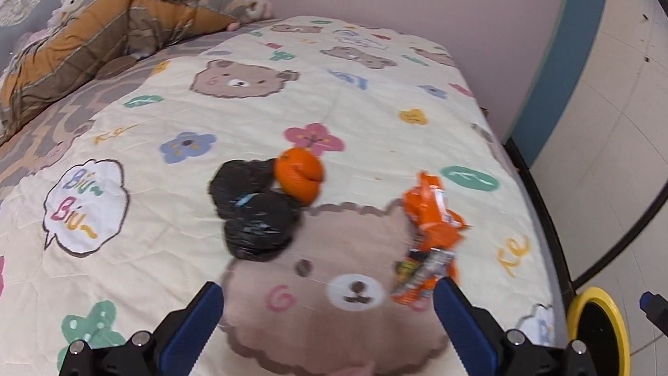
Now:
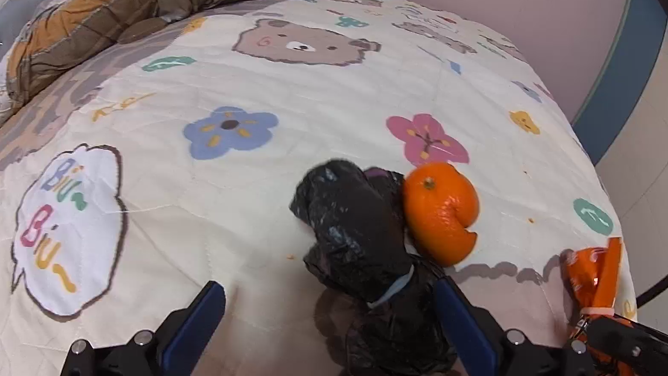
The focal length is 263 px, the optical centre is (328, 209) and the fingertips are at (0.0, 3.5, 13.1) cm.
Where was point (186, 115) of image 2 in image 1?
[160, 138]
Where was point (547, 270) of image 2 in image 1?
[389, 208]
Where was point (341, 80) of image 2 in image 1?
[260, 107]
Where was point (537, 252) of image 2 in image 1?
[379, 196]
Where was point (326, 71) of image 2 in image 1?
[251, 102]
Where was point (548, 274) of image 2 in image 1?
[391, 211]
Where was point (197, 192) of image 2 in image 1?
[169, 180]
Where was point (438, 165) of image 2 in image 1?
[293, 150]
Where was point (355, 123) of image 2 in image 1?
[263, 135]
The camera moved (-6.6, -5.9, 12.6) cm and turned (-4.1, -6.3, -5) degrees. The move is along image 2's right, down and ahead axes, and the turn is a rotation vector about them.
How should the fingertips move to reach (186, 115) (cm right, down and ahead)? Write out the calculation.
Match in image 1: (160, 138)
Lens distortion: too large to triangulate
Depth: about 21.1 cm
Right of the camera: about -13.4 cm
Down from the camera: about -8.9 cm
From the fingertips = (right, down, depth) - fingertips = (-13.4, -8.9, 21.1) - (0.0, 3.5, 13.1) = (-13.4, -12.4, 8.0) cm
Between the fingers? no
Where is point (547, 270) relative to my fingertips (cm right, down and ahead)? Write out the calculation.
Match in image 1: (389, 208)
Lens distortion: too large to triangulate
Depth: about 14.2 cm
Right of the camera: about 16.5 cm
Down from the camera: about 4.6 cm
From the fingertips = (right, down, depth) - fingertips = (16.5, 4.6, 14.2) - (0.0, 3.5, 13.1) = (16.5, 1.1, 1.1) cm
Between the fingers? no
